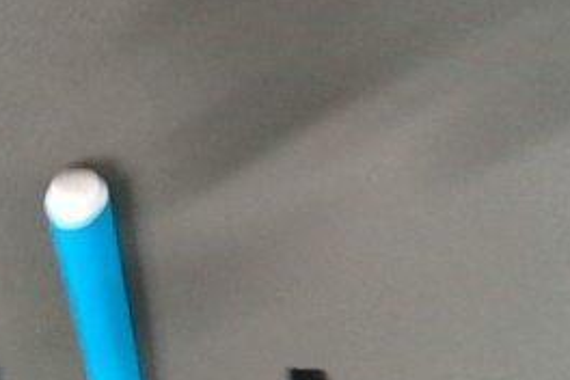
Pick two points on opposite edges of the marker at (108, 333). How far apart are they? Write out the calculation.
True size ≈ 1.6 cm
Opposite edges: (78, 340), (133, 329)
Apparent size = √((133 - 78)² + (340 - 329)²) = 56 px
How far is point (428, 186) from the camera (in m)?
0.215
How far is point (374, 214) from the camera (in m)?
0.221
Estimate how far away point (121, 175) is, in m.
0.210
